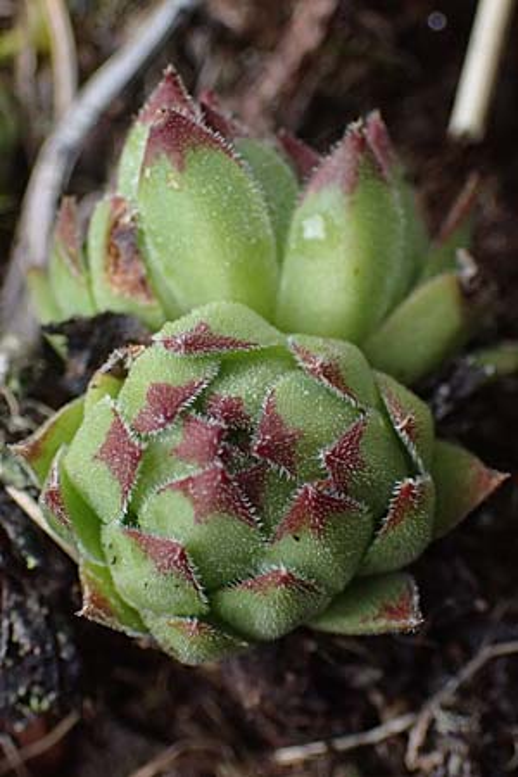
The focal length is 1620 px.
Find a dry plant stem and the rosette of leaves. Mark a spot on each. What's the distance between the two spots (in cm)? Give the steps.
Dry plant stem: at (344, 741), depth ≈ 10.3 cm
Rosette of leaves: at (249, 486), depth ≈ 8.3 cm
Gap across the image ≈ 1.8 cm
Depth gap = 10.3 − 8.3 = 2.0 cm
Total distance = √(gap across the image² + depth gap²) = √(1.8² + 2.0²) = 2.7 cm
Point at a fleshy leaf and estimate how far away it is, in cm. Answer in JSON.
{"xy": [342, 247], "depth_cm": 9.2}
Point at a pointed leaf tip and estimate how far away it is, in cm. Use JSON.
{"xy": [180, 140], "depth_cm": 8.9}
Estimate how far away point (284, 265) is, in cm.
9.3
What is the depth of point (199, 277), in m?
0.091
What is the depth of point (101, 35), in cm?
12.1
